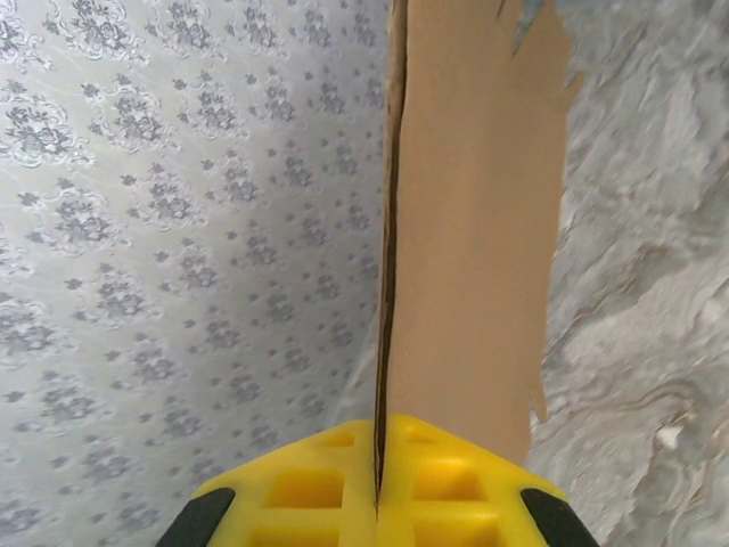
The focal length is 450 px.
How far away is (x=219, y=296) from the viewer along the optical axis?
0.55 m

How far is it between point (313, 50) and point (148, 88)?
224 millimetres

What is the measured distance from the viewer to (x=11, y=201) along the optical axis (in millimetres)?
393

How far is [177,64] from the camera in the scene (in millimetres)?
469

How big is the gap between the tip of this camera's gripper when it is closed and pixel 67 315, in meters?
0.46

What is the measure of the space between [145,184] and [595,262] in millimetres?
521

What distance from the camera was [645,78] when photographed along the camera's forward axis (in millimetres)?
589

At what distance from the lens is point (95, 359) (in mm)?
462

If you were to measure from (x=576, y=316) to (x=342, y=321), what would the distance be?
0.34 meters

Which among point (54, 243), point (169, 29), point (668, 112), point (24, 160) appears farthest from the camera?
point (668, 112)

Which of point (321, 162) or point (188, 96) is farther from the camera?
point (321, 162)

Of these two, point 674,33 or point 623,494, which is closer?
point 623,494

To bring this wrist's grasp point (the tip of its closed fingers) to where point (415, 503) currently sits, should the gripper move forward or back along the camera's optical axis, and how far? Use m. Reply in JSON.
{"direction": "back", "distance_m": 0.033}

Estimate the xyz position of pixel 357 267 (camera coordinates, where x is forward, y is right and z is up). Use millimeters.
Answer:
(703, -20, 11)

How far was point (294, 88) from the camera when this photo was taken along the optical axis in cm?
57.2

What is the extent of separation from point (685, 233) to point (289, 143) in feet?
1.57

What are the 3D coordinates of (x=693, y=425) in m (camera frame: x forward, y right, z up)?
(0.424, 0.310, -0.145)

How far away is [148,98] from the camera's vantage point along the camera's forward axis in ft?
1.49

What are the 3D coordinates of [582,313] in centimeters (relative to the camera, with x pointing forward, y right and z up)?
(52.7, 25.2, -4.7)

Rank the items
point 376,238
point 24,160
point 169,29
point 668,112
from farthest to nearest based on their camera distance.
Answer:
point 376,238, point 668,112, point 169,29, point 24,160

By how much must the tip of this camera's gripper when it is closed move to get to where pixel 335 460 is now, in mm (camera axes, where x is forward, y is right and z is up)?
(-20, -7, 5)

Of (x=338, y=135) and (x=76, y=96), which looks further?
(x=338, y=135)

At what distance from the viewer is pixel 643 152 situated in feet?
1.82

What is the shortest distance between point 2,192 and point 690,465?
2.205 feet

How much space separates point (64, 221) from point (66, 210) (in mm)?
11

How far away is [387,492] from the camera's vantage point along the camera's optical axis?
0.202ft

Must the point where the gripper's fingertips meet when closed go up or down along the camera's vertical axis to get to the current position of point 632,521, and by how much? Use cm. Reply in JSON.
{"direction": "down", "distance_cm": 20.2}
